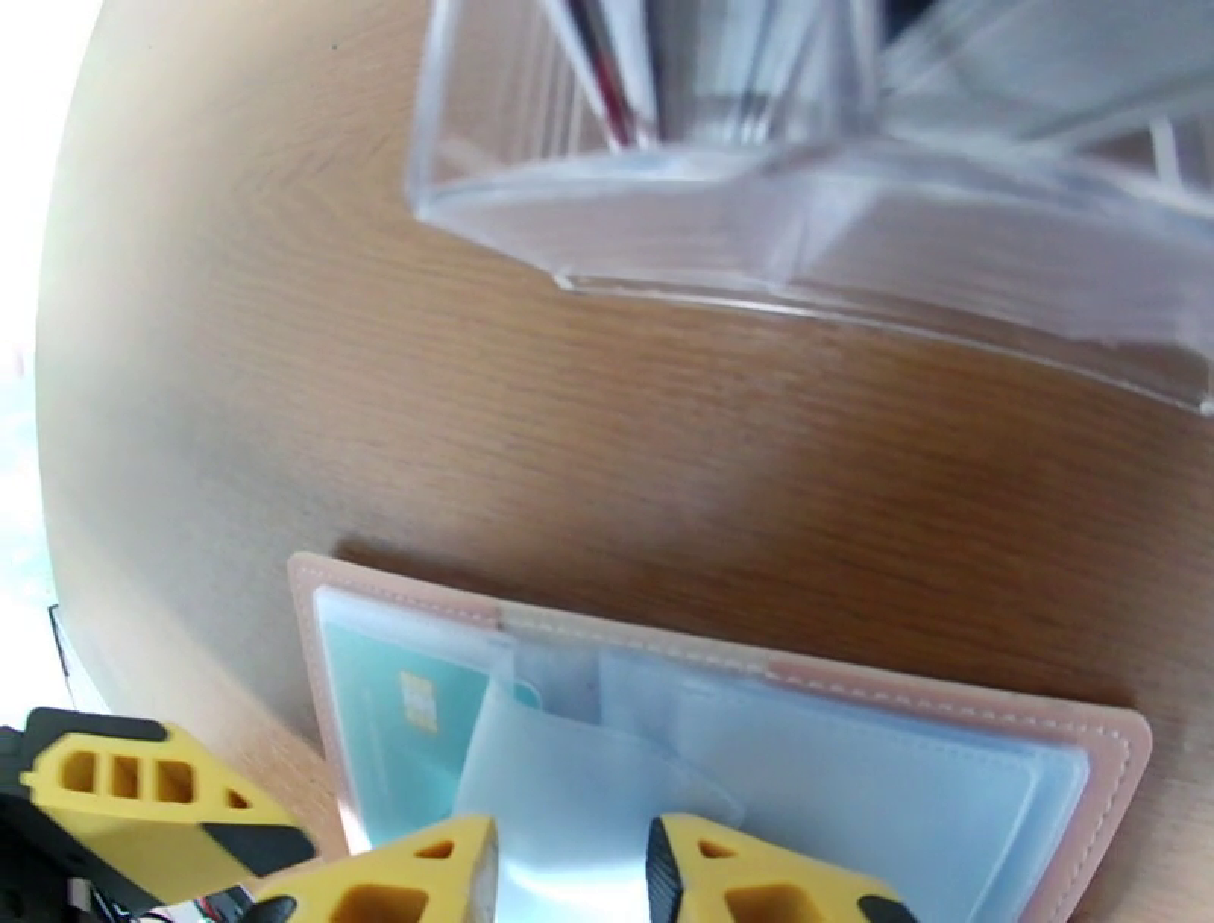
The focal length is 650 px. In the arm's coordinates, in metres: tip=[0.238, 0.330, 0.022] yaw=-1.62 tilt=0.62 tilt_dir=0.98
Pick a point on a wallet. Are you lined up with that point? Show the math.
Wallet: pixel (566, 726)
Spot straight below the gripper: (623, 809)
Offset right in the image ~ -0.011 m
Offset up in the image ~ 0.012 m
Image right, in the arm's axes = (cos(yaw), sin(yaw)) = (cos(-1.62), sin(-1.62)) = (-0.049, -0.999)
Image up, in the arm's axes = (-sin(yaw), cos(yaw)) = (0.999, -0.049)
Move = offset right * image right + offset up * image up = -0.011 * (-0.049, -0.999) + 0.012 * (0.999, -0.049) = (0.013, 0.010) m
Target = tip + move = (0.238, 0.330) + (0.013, 0.010) = (0.251, 0.340) m
Distance to move = sqrt(0.013**2 + 0.010**2) = 0.016 m
Lined up (within 0.02 m)? 0.016 < 0.02, so yes
